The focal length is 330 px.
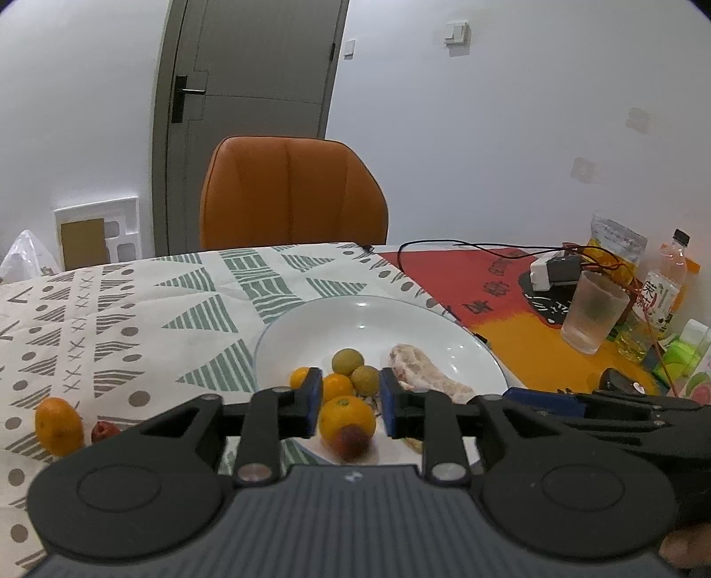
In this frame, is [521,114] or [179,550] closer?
[179,550]

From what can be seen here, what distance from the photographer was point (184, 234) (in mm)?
1514

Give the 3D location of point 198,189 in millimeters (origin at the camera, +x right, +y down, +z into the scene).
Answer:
(-761, -531, 1448)

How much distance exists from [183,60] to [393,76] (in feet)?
3.143

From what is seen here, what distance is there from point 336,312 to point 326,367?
5.9cm

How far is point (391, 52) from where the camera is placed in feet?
3.605

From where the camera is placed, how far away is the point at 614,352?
1.359 feet

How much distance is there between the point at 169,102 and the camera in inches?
45.39

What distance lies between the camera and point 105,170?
1140 millimetres

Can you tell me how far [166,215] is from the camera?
4.652 feet

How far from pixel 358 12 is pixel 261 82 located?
62.6 centimetres

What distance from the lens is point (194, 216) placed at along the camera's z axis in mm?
1504

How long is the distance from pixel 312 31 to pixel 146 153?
1031mm

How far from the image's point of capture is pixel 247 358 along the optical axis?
0.285 m

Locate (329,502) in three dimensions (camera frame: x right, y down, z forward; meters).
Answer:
(-0.004, 0.037, 0.051)

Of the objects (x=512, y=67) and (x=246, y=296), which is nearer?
(x=246, y=296)

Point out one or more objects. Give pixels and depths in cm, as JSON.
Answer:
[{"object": "plate", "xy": [356, 311], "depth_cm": 33.1}, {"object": "orange", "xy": [347, 420], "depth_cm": 20.7}, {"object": "small red fruit", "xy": [351, 443], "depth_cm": 20.2}]

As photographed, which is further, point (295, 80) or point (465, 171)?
point (295, 80)
